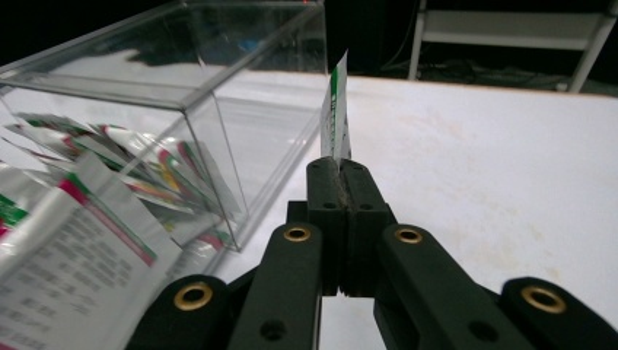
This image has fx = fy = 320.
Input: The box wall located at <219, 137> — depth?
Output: I'd estimate 16.9 centimetres.
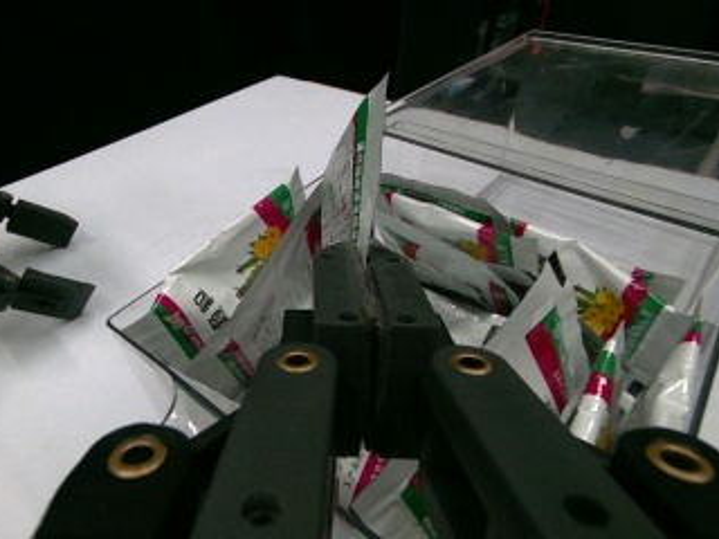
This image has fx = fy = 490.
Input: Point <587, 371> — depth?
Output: I'd estimate 15.4 centimetres.
